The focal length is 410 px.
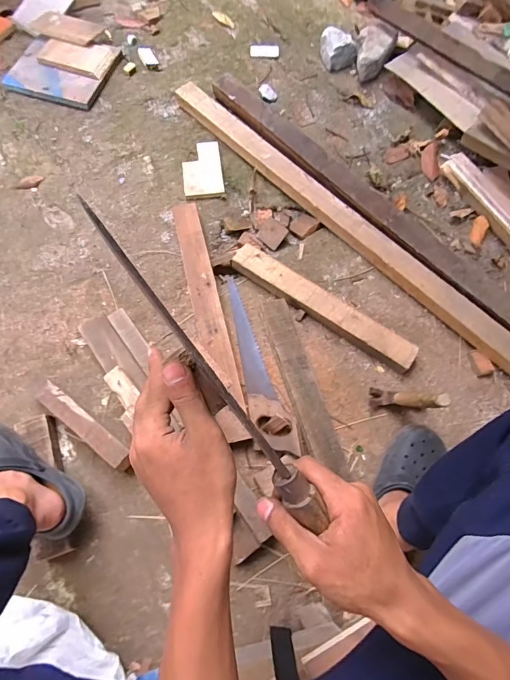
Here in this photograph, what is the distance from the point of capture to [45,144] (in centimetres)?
107.2

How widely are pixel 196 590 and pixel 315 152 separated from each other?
101.9cm

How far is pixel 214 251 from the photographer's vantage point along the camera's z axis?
100.6 centimetres

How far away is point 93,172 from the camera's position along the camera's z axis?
104.8cm

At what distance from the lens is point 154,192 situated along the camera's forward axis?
1.039 metres

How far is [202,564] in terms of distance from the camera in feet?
0.927

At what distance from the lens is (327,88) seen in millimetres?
1181

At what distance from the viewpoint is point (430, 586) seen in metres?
0.306

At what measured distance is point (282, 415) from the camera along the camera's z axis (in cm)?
80.1

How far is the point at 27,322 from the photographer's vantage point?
2.981 ft

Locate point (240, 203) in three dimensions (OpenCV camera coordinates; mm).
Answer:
(-38, -354, 1057)

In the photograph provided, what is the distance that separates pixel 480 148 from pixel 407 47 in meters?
0.413

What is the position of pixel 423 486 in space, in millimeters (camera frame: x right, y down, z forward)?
(228, 198, 549)

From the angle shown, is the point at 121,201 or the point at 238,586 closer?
the point at 238,586

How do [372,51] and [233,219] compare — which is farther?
[372,51]

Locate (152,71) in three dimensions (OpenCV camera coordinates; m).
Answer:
(-0.301, -0.784, 1.193)

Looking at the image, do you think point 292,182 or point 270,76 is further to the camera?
point 270,76

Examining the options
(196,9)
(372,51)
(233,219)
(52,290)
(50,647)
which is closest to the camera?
(50,647)

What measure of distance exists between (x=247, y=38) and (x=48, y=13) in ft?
1.882

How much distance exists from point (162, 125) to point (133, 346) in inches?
26.49

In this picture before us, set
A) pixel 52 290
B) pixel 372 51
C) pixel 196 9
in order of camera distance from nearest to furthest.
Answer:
pixel 52 290 < pixel 372 51 < pixel 196 9

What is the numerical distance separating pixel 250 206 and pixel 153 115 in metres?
0.396

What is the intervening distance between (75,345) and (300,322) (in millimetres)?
499
